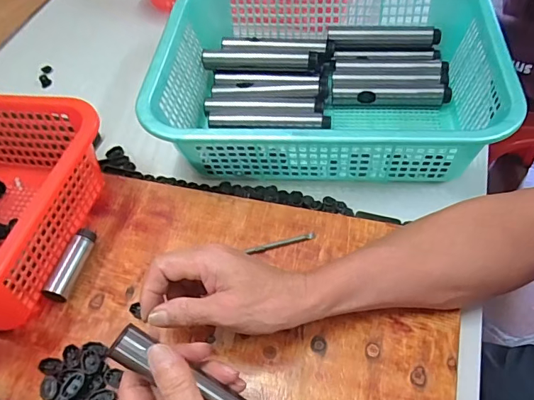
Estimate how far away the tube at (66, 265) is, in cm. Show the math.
Opposite edges: (90, 230), (52, 300)
Real span ~ 7.9 cm
Span in the image = sqrt((90 - 52)**2 + (300 - 230)**2) = 80 px
Focal length ~ 440 px
Depth = focal length * real span / span in the image = 440 * 7.9 / 80 = 43.5 cm
